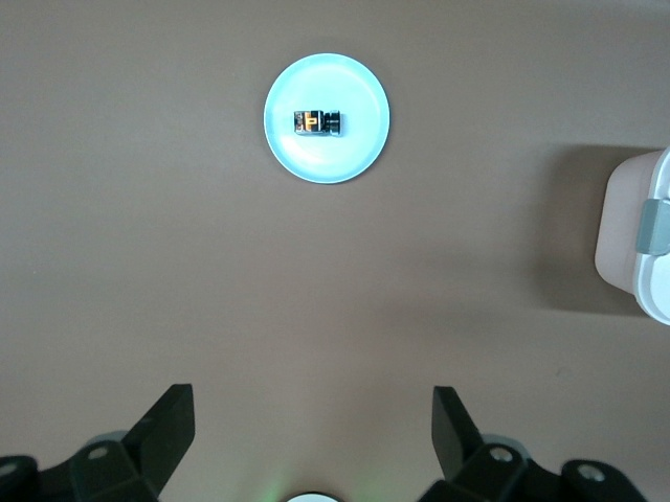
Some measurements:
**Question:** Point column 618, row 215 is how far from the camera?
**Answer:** 55.9 cm.

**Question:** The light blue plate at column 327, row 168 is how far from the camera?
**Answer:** 62.1 cm.

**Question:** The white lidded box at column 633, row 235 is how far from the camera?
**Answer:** 51.5 cm.

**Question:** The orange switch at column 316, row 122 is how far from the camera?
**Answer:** 58.0 cm.

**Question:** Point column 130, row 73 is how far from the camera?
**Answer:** 61.5 cm.

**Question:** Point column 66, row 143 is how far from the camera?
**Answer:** 63.5 cm.

